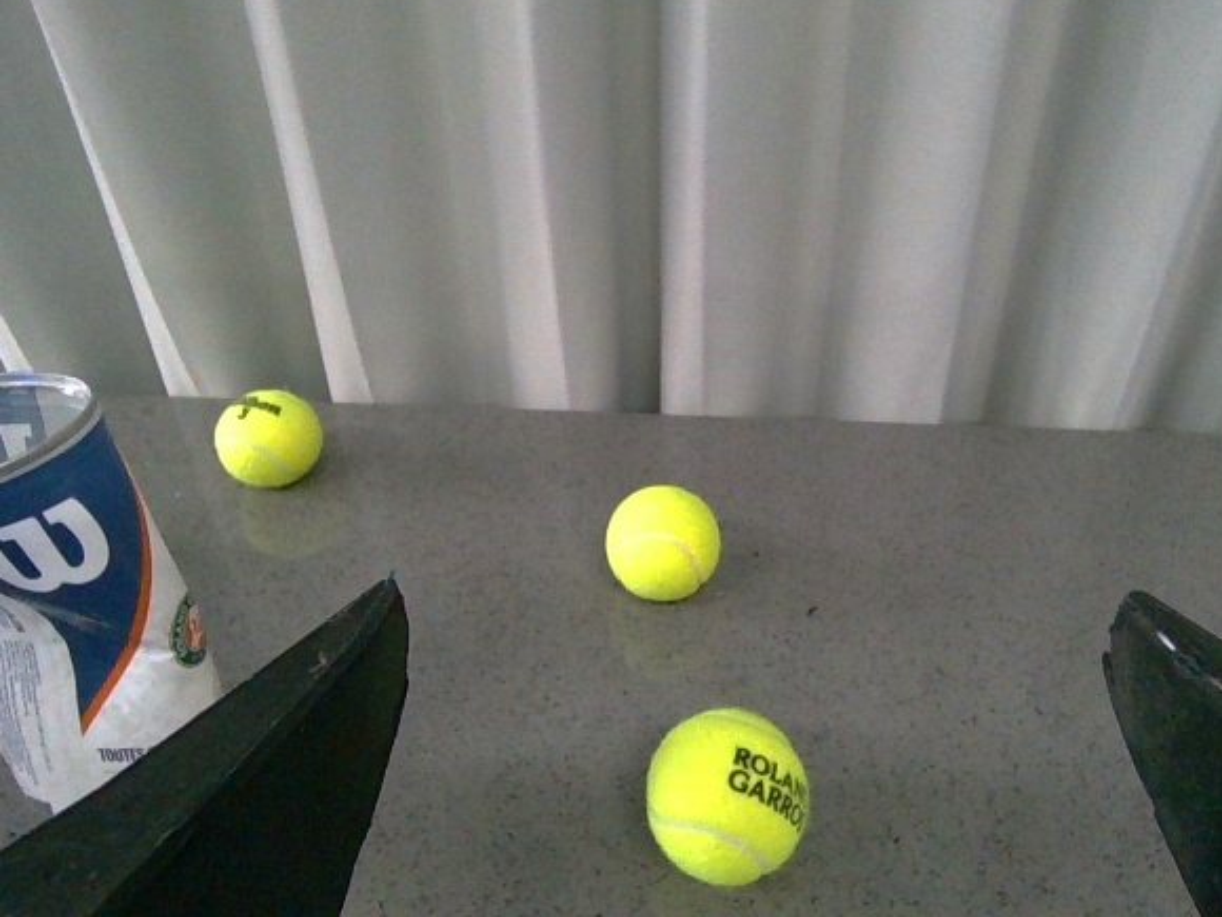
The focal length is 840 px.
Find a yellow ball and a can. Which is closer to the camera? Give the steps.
Yellow ball: at (727, 789), depth ~ 32.6 cm
Can: at (106, 654), depth ~ 28.2 cm
Compare the depths: 28.2 < 32.6
Answer: can
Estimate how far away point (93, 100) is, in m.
0.571
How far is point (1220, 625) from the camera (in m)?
0.492
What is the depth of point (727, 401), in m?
0.699
